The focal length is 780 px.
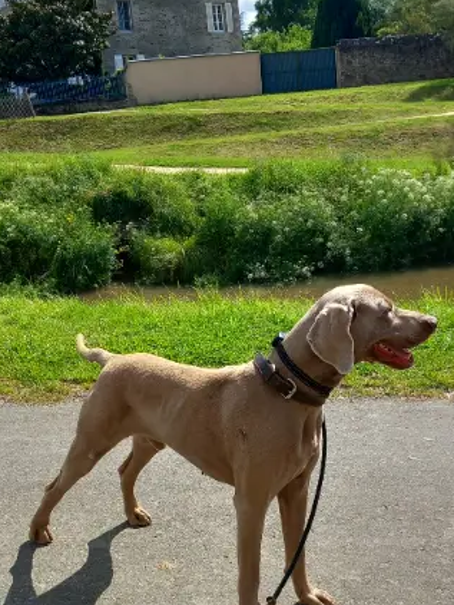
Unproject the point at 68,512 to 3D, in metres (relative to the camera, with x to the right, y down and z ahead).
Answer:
(-1.02, 1.35, 4.93)

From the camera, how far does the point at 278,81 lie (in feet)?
139

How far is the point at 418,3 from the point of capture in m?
52.4

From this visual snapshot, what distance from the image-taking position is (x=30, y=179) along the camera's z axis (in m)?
18.8

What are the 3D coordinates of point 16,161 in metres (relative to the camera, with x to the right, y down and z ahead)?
(-5.40, -3.56, 20.87)

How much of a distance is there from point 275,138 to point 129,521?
23046 millimetres

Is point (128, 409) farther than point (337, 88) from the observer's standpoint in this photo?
No

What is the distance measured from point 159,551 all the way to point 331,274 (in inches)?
524

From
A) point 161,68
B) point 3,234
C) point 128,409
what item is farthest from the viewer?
point 161,68

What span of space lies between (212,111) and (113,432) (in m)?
28.3

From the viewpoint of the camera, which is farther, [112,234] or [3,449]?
[112,234]

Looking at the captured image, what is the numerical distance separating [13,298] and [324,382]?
8.83 meters

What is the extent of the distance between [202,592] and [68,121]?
29.1 meters

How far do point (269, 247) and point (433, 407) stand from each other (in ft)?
36.8

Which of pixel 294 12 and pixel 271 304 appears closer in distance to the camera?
pixel 271 304

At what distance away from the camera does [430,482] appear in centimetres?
505

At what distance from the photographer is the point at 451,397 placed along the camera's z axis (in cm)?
653

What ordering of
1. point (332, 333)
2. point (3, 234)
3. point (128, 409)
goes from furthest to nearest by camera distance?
point (3, 234)
point (128, 409)
point (332, 333)

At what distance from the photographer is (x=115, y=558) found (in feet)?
14.3

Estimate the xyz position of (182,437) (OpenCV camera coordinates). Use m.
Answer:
(-0.21, 0.65, 3.72)

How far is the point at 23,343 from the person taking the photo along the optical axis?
8.33 m

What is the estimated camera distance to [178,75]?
40.1 m

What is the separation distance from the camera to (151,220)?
1807 centimetres
